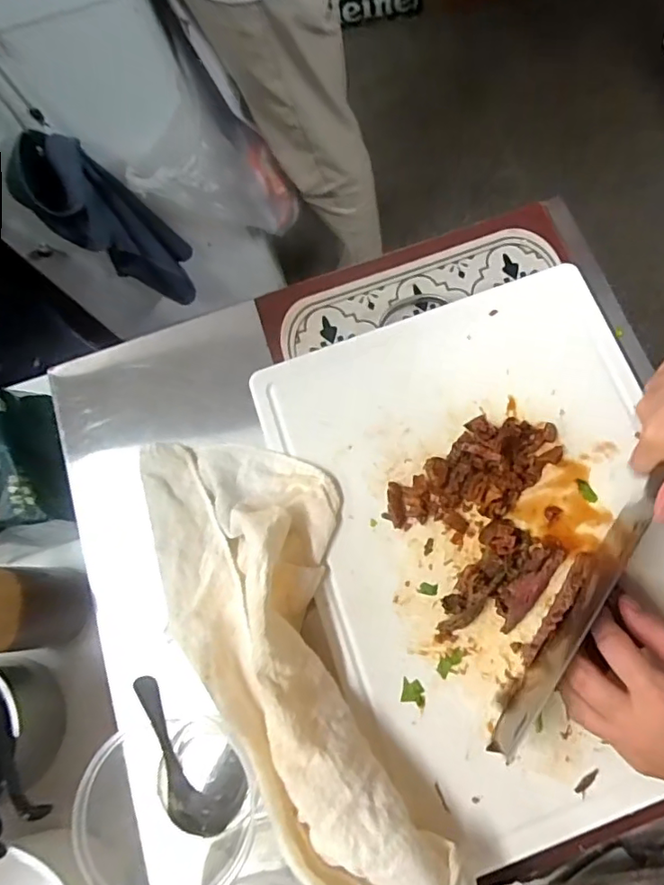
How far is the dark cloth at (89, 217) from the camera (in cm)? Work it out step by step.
Opposite edges: (14, 144), (194, 300)
Real size ~ 40.6 cm
Size in the image = sqrt((194 - 14)**2 + (300 - 144)**2) = 238 px
Focal length ~ 560 px
Depth = focal length * real size / size in the image = 560 * 40.6 / 238 = 95.5 cm
